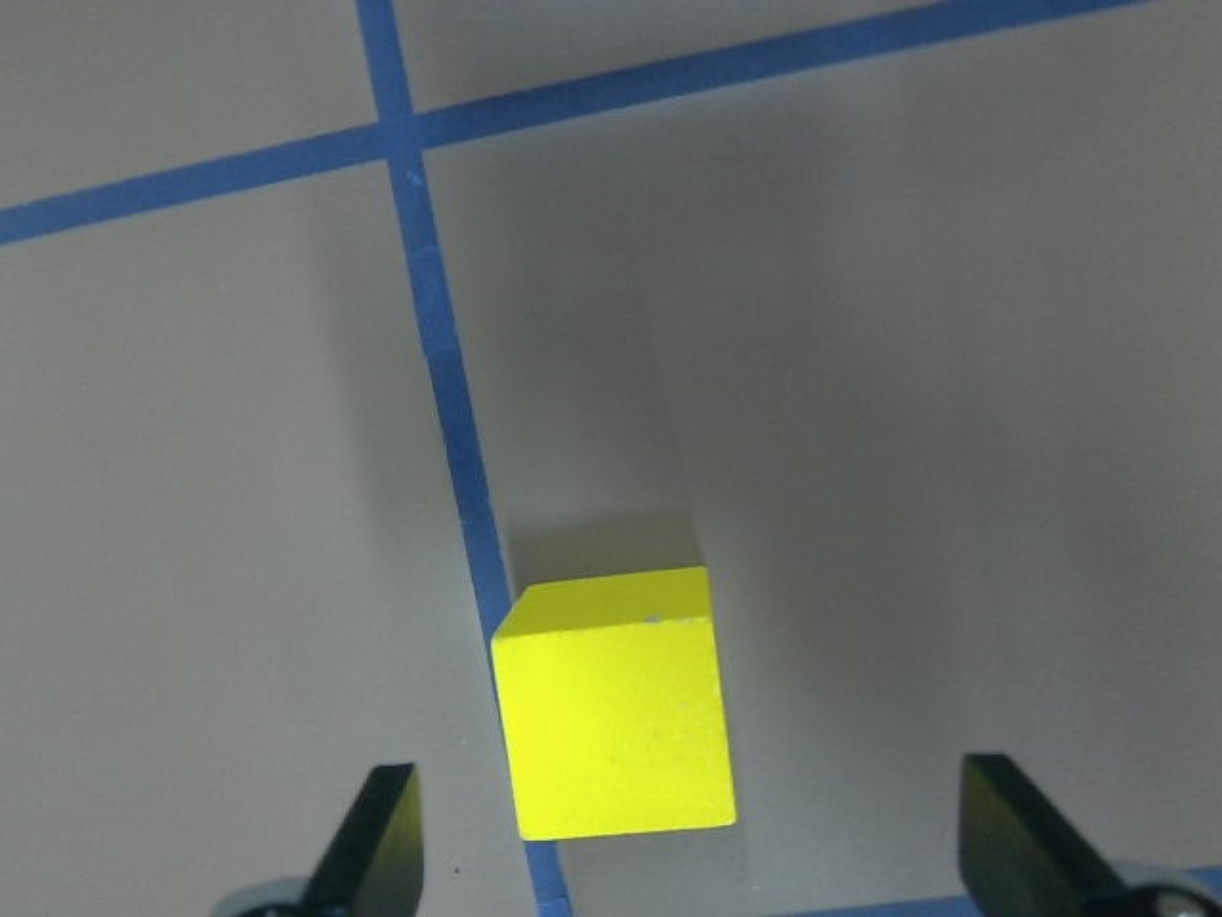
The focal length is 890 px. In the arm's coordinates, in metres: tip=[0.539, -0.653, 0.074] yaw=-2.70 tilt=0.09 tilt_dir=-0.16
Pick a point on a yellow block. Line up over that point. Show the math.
Yellow block: at (608, 682)
Going straight down, the gripper lands at: (686, 707)
Offset right in the picture ≈ -0.017 m
Offset up in the picture ≈ 0.006 m
Picture right, in the arm's axes = (cos(yaw), sin(yaw)) = (cos(-2.70), sin(-2.70)) = (-0.904, -0.427)
Picture up, in the arm's axes = (-sin(yaw), cos(yaw)) = (0.427, -0.904)
Move = offset right × picture right + offset up × picture up = -0.017 × (-0.904, -0.427) + 0.006 × (0.427, -0.904) = (0.018, 0.002) m
Target = tip + move = (0.539, -0.653) + (0.018, 0.002) = (0.557, -0.651) m
Length of the move = √(0.018² + 0.002²) = 0.018 m
Lined up already (within 0.02 m)? 0.018 < 0.02, so yes
